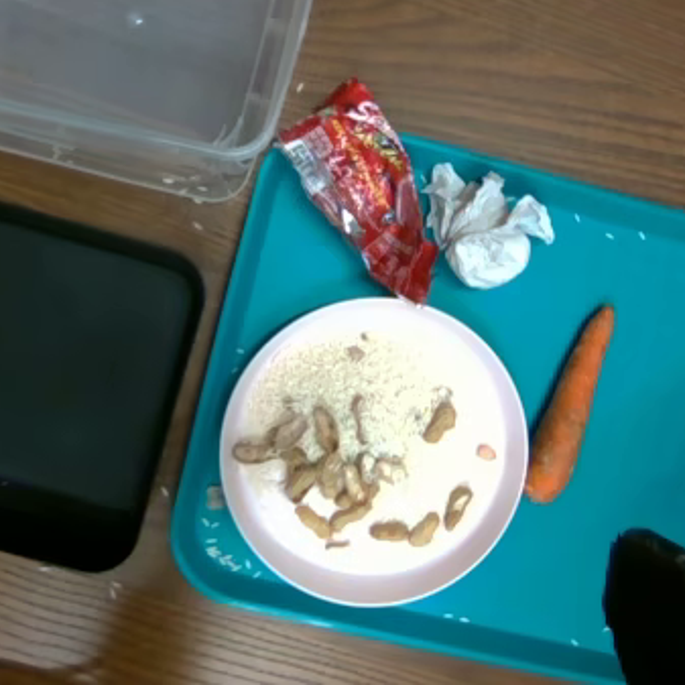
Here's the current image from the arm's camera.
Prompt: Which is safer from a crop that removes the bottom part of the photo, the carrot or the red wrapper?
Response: The red wrapper

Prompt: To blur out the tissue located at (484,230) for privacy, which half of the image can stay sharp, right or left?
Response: Left

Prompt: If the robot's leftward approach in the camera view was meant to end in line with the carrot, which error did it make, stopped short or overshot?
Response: Overshot

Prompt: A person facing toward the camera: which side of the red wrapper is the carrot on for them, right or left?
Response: Left

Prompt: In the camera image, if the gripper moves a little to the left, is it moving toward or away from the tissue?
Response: Away from

